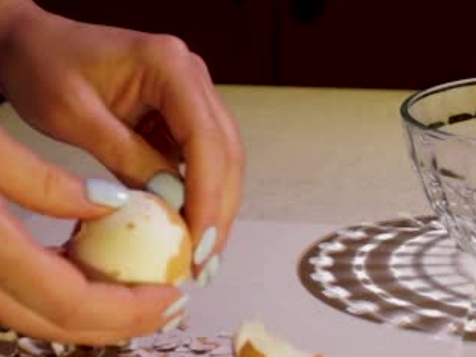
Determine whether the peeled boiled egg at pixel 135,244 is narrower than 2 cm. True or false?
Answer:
false
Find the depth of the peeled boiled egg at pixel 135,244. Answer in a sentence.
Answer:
From the lens, the peeled boiled egg at pixel 135,244 is about 0.644 m away.
